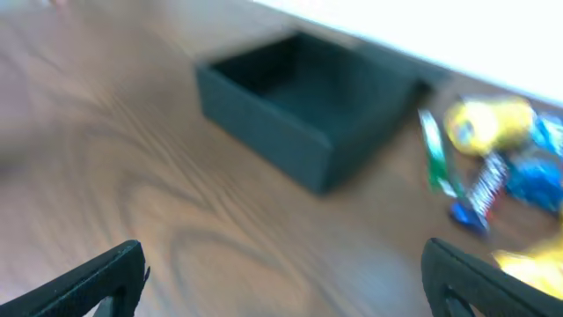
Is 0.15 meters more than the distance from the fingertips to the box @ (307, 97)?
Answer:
no
